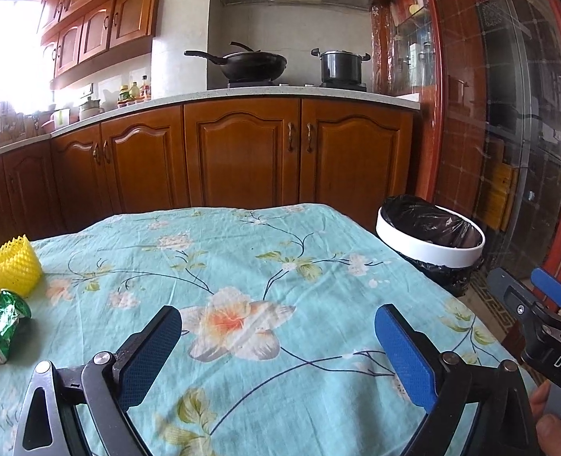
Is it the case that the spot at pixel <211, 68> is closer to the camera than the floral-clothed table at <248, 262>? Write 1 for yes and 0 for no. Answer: 0
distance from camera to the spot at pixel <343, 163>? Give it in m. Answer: 0.906 m
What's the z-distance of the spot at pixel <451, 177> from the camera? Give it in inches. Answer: 26.5 in
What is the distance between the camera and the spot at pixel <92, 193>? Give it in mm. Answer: 986 mm
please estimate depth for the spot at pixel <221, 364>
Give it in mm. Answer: 167 mm
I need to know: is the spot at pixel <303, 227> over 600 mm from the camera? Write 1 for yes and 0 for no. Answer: 0
